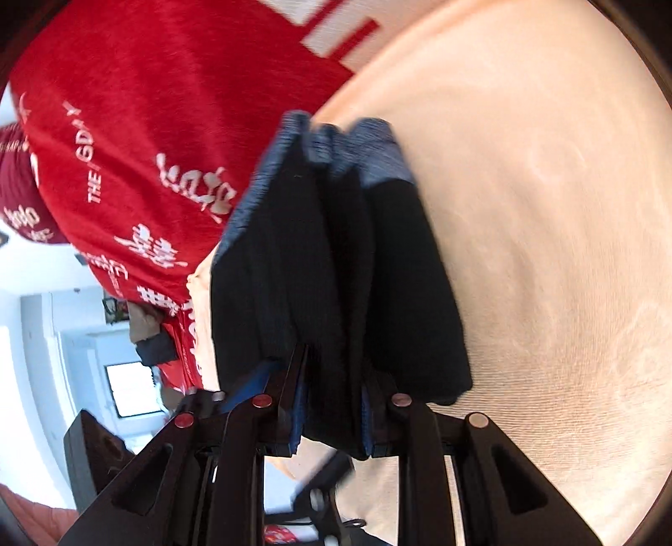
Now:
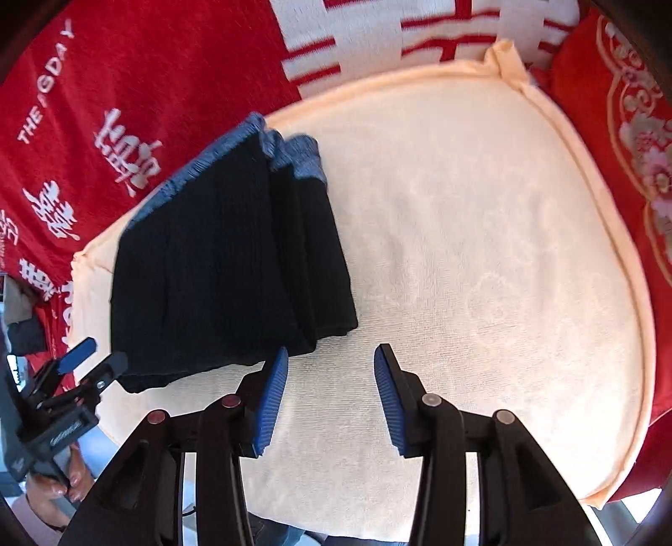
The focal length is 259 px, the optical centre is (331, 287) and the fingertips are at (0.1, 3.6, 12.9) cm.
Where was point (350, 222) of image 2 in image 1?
[458, 229]
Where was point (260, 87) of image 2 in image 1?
[295, 78]
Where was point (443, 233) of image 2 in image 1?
[586, 236]
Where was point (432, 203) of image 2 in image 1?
[563, 186]
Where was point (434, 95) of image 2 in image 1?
[511, 22]
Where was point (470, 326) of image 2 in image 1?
[615, 385]
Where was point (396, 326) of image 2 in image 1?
[522, 383]
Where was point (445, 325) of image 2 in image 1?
[584, 385]
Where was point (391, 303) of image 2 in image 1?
[519, 351]
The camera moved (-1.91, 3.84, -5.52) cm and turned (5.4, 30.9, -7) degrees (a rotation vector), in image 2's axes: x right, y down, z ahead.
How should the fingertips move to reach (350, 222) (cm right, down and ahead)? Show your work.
Match in image 1: (458, 229)
Lens distortion: large, but it mostly cancels out here
With the camera's turn undone = (458, 229) rotated by (-5.4, -30.9, 7) degrees = (313, 265)
Disparity in y = 265 − 222 = 43 px
Pixels from centre = 265 − 287 = -22 px
Depth = (focal length × move down − pixels from centre × move ahead) / disparity = (259 × 3.84 − (-22) × (-5.52)) / 43 = (994.56 − 121.44) / 43 = 873.12 / 43 = 20.3 cm
Right of the camera = (x − centre x) × depth / focal length = (350 − 331) × 20.3 / 259 = 1.5 cm
Down from the camera = (y − centre y) × depth / focal length = (222 − 287) × 20.3 / 259 = -5.1 cm
From the fingertips = (right, down, depth) − fingertips = (1.5, -5.1, 20.3) − (0.1, 3.6, 12.9) = (1.4, -8.7, 7.4) cm
Between the fingers? no
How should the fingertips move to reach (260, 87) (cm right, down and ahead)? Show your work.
Match in image 1: (295, 78)
Lens distortion: too large to triangulate
Depth by eye ≈ 20.0 cm
Right of the camera ≈ -7.3 cm
Down from the camera ≈ -20.6 cm
From the fingertips = (right, down, depth) − fingertips = (-7.3, -20.6, 20.0) − (0.1, 3.6, 12.9) = (-7.4, -24.2, 7.1) cm
Between the fingers? no
